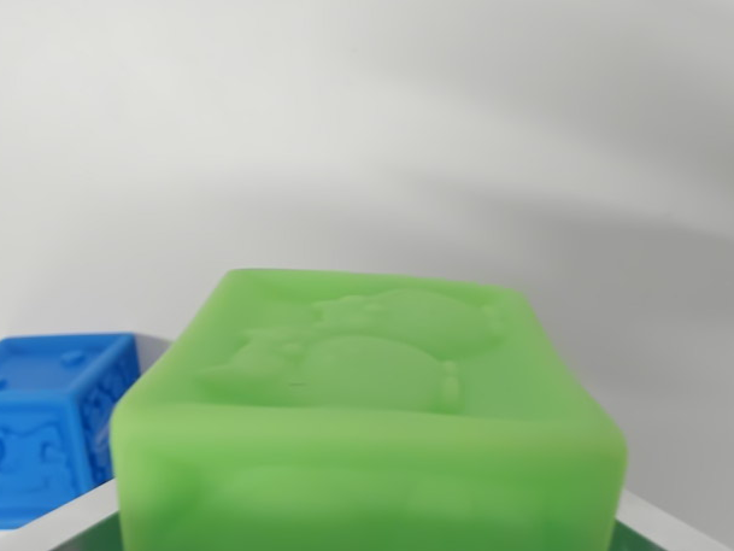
(1) What's the z-distance of the spot at pixel <595, 65> from the camera? Answer in a sentence.
Solution: In this image, the depth of the spot at pixel <595, 65> is roughly 21.5 cm.
(2) What depth does the camera see the spot at pixel <522, 263> at? Answer in a sentence.
Solution: Seen from the camera, the spot at pixel <522, 263> lies at a depth of 23.6 cm.
(3) I want to know how far the spot at pixel <154, 340> is from the camera. Answer in a sentence.
Solution: The depth of the spot at pixel <154, 340> is 25.1 cm.
(4) How much distance separates the camera from the spot at pixel <10, 192>? Answer in a sentence.
Solution: The camera sees the spot at pixel <10, 192> at a depth of 23.5 cm.
(5) farther from camera: the spot at pixel <682, 541> than the spot at pixel <122, 163>? Write 1 for yes and 0 for no.
Solution: 0
(6) Along the viewing direction, how far away is the spot at pixel <463, 269>? Answer in a sentence.
Solution: The spot at pixel <463, 269> sits 23.7 cm from the camera.
